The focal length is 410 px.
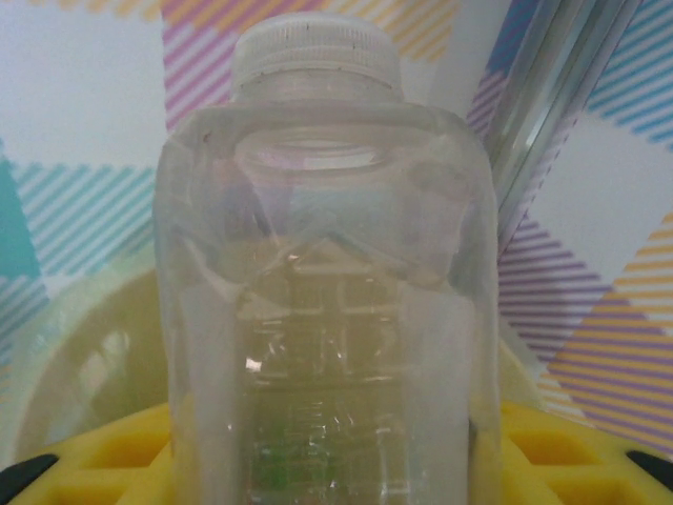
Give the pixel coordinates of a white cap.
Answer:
(318, 53)

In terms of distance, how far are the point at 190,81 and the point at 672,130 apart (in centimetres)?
28.4

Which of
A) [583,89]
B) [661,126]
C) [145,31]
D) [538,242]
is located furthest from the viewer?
[538,242]

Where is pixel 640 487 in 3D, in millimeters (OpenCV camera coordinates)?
(40, 30, 53)

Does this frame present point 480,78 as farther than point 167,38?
Yes

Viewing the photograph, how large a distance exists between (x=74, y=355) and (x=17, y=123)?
0.133 meters

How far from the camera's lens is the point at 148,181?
0.270 metres

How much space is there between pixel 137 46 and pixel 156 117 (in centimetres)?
3.9

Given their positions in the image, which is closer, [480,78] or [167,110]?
[167,110]

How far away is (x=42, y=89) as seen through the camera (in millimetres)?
222

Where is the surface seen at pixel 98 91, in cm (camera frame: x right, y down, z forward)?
(-13.1, -9.2, 23.0)

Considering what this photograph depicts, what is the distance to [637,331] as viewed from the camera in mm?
260

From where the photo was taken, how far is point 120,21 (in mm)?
214

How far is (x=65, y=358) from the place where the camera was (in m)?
0.210

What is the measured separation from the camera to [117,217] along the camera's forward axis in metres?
0.281

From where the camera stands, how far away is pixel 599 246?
0.925 feet

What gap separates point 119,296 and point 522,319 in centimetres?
30.5

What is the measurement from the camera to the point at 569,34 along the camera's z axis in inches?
10.79
